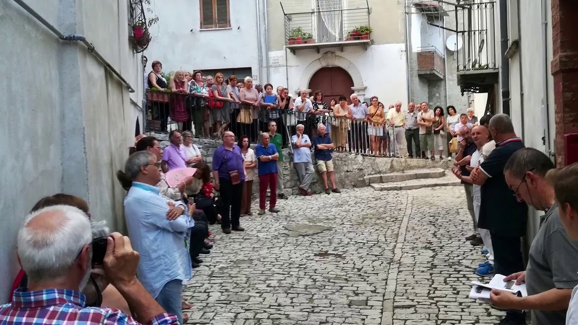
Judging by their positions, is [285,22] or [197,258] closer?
[197,258]

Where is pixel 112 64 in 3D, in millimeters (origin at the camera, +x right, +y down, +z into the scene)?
(-2442, -1356, 8188)

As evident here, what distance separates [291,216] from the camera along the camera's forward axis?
1264 cm

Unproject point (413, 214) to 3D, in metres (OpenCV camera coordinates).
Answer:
(2.62, 1.09, 12.34)

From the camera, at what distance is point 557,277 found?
2960mm

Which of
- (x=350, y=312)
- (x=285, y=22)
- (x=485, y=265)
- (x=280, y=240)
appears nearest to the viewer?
(x=350, y=312)

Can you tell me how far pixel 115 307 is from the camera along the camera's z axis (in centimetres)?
263

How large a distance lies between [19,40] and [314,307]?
403 cm

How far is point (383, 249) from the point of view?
9236mm

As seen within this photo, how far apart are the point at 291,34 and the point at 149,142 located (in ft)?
62.7

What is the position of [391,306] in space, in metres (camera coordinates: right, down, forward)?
(1.13, 1.58, 6.43)

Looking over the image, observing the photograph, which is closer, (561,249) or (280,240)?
(561,249)

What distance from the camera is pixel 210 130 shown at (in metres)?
15.4

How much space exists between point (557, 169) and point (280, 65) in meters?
22.8

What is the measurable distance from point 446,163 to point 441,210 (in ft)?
22.1

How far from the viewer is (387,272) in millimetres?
7847

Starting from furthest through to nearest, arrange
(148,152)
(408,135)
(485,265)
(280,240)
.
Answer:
(408,135) → (280,240) → (485,265) → (148,152)

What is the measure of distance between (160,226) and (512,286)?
2.68 m

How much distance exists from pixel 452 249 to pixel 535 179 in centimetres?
556

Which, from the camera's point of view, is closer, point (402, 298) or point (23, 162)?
point (23, 162)

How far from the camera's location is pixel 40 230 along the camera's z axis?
2.22 metres

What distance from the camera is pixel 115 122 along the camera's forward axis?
8.14 metres

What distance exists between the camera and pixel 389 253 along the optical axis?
8.96 m
